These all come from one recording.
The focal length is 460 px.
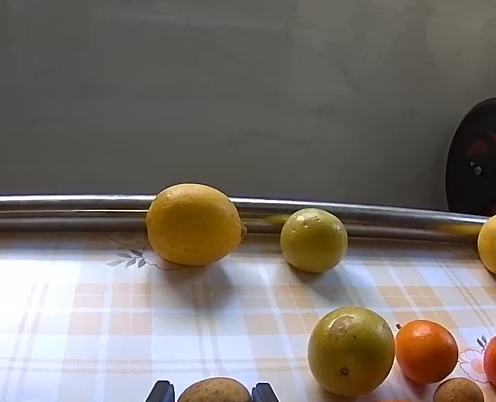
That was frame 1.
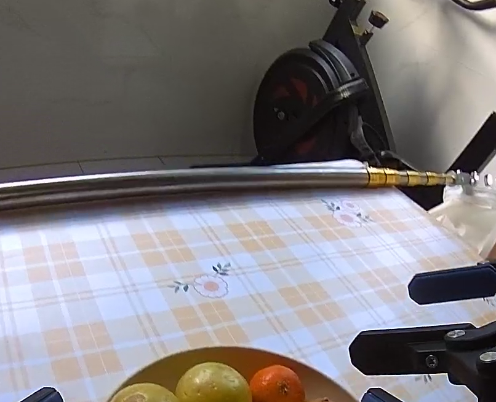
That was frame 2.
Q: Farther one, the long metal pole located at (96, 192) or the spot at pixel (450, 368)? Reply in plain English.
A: The long metal pole located at (96, 192) is the farther one.
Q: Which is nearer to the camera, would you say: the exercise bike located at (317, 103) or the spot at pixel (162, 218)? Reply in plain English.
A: the spot at pixel (162, 218)
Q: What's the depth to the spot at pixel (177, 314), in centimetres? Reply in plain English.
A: 36.5 centimetres from the camera.
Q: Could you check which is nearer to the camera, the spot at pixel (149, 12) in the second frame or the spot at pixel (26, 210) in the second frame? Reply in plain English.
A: The spot at pixel (26, 210) in the second frame is in front.
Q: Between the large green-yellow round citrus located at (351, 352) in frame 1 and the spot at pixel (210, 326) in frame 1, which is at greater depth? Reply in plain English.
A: My answer is the spot at pixel (210, 326) in frame 1.
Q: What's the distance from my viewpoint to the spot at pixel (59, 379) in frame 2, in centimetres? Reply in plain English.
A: Close to 28.0 centimetres.
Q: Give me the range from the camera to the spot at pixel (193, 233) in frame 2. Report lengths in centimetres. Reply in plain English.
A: The spot at pixel (193, 233) in frame 2 sits about 46.8 centimetres away.
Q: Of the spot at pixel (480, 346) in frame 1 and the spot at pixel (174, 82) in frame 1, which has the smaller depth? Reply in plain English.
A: The spot at pixel (480, 346) in frame 1 is closest.
